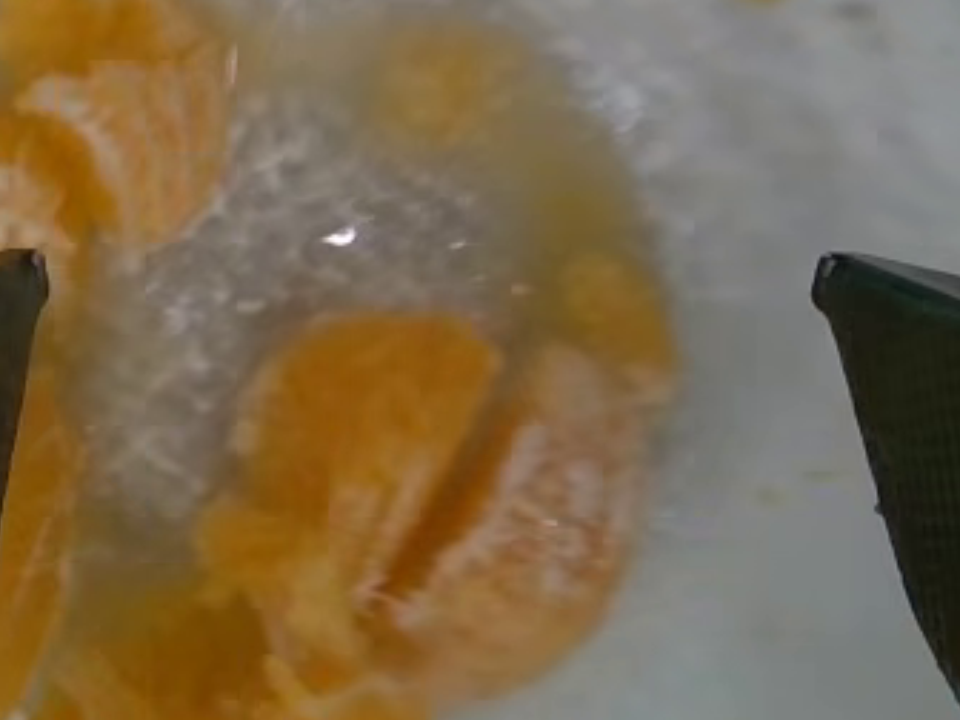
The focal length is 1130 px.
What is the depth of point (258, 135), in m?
0.15
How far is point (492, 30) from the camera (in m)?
0.16
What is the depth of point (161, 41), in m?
0.14
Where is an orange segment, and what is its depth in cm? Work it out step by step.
Pixel: (504, 584)
Edge pixels: (434, 689), (626, 395)
Size in the image = √((626 − 434)² + (689 − 395)²) = 351 px
True size ≈ 4.6 cm
Depth = focal length × true size ÷ size in the image = 1130 × 4.6 ÷ 351 = 14.8 cm
